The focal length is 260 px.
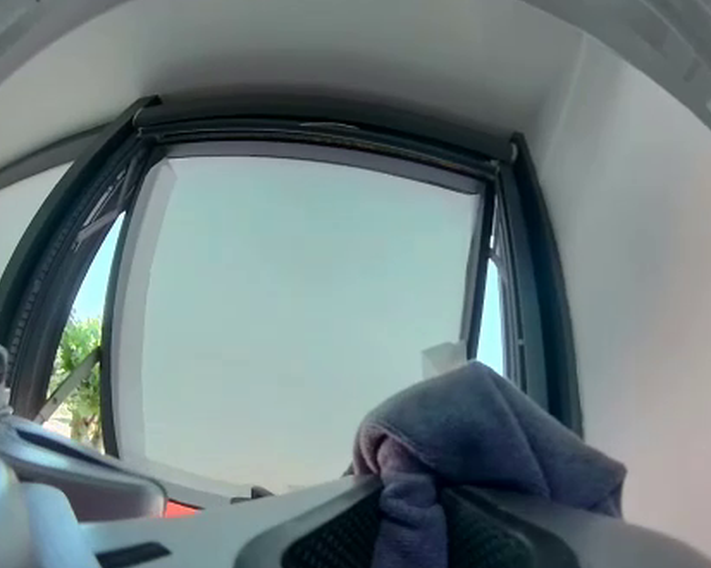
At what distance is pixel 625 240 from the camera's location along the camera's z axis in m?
0.192

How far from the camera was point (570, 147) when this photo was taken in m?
0.321

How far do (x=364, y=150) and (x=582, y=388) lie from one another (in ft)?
1.807

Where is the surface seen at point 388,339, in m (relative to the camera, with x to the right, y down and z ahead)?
(0.063, 0.110, 0.508)

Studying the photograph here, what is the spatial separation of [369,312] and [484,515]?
1.559 feet

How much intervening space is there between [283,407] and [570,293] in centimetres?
53.6

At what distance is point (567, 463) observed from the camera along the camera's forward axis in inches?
2.12

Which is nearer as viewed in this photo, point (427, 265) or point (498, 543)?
point (498, 543)

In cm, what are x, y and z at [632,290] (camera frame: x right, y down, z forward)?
(27.0, -1.1, 17.2)

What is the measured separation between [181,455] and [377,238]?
0.639 meters

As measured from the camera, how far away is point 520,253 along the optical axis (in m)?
0.355

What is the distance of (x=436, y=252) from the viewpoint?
21.56 inches

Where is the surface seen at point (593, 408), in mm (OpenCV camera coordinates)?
(249, 122, 180)

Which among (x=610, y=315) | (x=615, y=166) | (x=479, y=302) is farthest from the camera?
(x=479, y=302)

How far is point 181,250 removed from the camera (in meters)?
0.567

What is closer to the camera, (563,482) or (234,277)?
(563,482)

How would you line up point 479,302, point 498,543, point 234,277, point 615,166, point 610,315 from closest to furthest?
point 498,543, point 610,315, point 615,166, point 479,302, point 234,277

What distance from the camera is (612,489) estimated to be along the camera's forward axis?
0.043 meters

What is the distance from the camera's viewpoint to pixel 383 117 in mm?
479

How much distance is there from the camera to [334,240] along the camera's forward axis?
56.1cm

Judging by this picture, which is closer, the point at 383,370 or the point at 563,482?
the point at 563,482

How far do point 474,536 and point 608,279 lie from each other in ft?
1.004

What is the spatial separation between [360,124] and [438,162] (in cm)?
16.5
